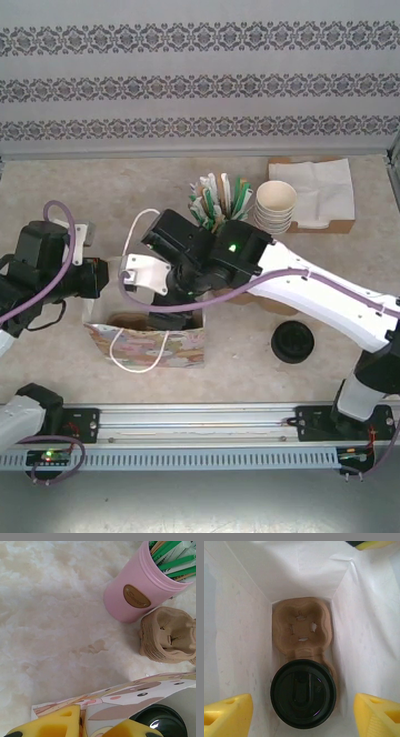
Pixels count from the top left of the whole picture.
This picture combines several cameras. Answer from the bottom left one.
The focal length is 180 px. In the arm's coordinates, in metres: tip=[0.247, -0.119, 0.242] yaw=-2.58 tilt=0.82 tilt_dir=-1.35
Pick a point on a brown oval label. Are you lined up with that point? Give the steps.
Brown oval label: at (137, 596)
Where the gripper would land if lowered straight down: (38, 707)
Gap right in the picture: about 0.146 m
Gap up in the picture: about 0.188 m
Picture right, in the arm's axes = (cos(yaw), sin(yaw)) = (cos(-2.58), sin(-2.58)) = (-0.846, -0.533)
Picture up, in the arm's axes = (-sin(yaw), cos(yaw)) = (0.533, -0.846)
Move = gap right * picture right + gap up * picture up = 0.146 * (-0.846, -0.533) + 0.188 * (0.533, -0.846) = (-0.023, -0.237) m
Target = tip + move = (0.247, -0.119) + (-0.023, -0.237) = (0.224, -0.356) m
Distance to move = sqrt((-0.023)^2 + (-0.237)^2) = 0.238 m
Lined up (within 0.02 m)? 0.238 >= 0.02, so no
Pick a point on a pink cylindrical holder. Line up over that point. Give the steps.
Pink cylindrical holder: at (121, 603)
Where the gripper would land if lowered straight down: (38, 707)
Gap right in the picture: about 0.138 m
Gap up in the picture: about 0.197 m
Picture right, in the arm's axes = (cos(yaw), sin(yaw)) = (cos(-2.58), sin(-2.58)) = (-0.846, -0.533)
Picture up, in the arm's axes = (-sin(yaw), cos(yaw)) = (0.533, -0.846)
Move = gap right * picture right + gap up * picture up = 0.138 * (-0.846, -0.533) + 0.197 * (0.533, -0.846) = (-0.012, -0.240) m
Target = tip + move = (0.247, -0.119) + (-0.012, -0.240) = (0.235, -0.359) m
Distance to move = sqrt((-0.012)^2 + (-0.240)^2) = 0.240 m
Already lined up (within 0.02 m)? 0.240 >= 0.02, so no
